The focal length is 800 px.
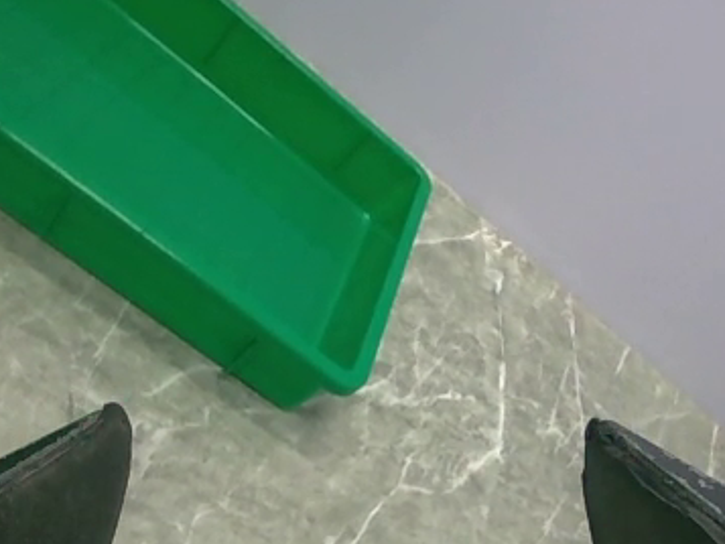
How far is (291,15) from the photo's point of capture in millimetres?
709

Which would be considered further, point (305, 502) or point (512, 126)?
point (512, 126)

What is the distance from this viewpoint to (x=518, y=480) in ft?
1.914

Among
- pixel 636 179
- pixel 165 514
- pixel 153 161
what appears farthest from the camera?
pixel 636 179

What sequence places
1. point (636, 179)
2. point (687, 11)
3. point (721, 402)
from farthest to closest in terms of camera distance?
point (721, 402), point (636, 179), point (687, 11)

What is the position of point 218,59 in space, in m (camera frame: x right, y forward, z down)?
(-0.105, 0.600, -0.154)

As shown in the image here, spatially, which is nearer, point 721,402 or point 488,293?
point 488,293

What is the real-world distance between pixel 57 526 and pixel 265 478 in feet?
1.102

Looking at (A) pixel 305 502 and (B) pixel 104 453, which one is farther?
(A) pixel 305 502

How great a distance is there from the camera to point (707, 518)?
9.2 cm

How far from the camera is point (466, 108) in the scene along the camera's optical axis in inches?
28.38

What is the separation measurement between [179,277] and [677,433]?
22.73 inches

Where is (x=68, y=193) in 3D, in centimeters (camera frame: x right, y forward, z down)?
(-14.7, 40.5, -3.8)

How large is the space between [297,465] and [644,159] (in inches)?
17.11

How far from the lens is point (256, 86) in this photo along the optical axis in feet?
1.983

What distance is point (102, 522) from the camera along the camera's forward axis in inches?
5.28

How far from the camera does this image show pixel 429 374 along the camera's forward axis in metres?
0.587

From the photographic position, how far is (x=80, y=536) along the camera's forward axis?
12.5cm

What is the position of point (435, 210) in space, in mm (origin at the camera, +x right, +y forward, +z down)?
(67, 728, -55)

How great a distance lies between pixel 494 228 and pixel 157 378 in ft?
1.414

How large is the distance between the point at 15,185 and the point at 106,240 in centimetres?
5.2

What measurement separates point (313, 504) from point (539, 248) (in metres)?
0.422

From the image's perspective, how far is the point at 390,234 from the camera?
0.587 metres
